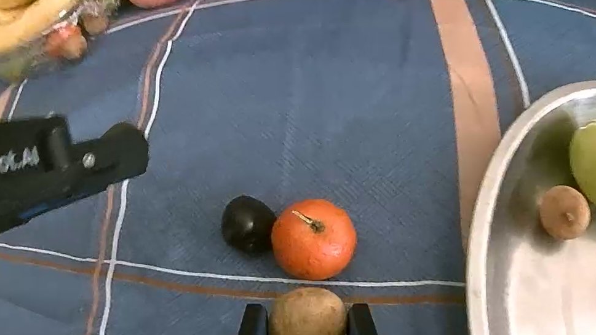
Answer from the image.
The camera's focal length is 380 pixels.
Exchanging the orange at <312, 238> with the brown fruit at <566, 216>, does the orange at <312, 238> travel toward the image's right or left side?
Answer:
right
Suppose a tracker confused the two and placed the orange at <312, 238> at the brown fruit at <566, 216>'s location. In the image, is its error toward the right or left?
Answer:
right
From the middle of the image, which direction, right or left, should a sideways sweep go so that it reaches the border having never met the metal bowl at <562, 332>?
Answer:
left
